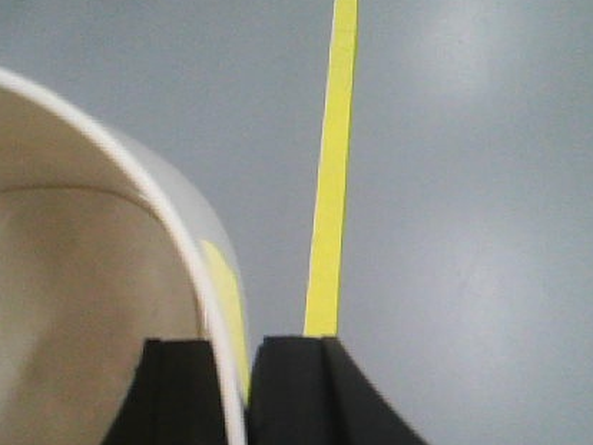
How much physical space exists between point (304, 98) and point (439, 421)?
66.1cm

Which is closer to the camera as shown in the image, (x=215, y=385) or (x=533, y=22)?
(x=215, y=385)

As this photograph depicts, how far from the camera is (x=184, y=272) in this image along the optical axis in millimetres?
215

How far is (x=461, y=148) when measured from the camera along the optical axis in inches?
58.08

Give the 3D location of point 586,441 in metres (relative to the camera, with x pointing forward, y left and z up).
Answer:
(1.111, -0.426, -0.323)

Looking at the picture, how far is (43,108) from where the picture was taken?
0.151 meters

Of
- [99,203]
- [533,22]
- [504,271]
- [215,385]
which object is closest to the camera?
[215,385]

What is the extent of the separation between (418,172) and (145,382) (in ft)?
4.461

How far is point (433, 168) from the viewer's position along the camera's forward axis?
1.444 meters

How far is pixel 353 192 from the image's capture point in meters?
1.407

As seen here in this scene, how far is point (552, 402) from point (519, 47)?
860 mm

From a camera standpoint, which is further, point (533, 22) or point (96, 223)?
point (533, 22)

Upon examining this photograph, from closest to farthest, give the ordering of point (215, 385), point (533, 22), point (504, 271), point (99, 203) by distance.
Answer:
1. point (215, 385)
2. point (99, 203)
3. point (504, 271)
4. point (533, 22)

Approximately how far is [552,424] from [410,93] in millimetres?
752

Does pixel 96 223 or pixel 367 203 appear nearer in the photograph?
pixel 96 223

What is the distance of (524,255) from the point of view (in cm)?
131.7

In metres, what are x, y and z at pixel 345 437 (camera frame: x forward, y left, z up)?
(0.097, -0.006, -0.029)

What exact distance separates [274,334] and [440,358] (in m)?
0.273

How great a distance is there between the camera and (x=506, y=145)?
1.479m

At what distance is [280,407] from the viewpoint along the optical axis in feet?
0.357

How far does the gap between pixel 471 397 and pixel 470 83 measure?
0.736 m

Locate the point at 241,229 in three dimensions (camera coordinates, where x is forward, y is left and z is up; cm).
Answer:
(134.7, 10.4, -1.4)

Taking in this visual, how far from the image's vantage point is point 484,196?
4.585ft
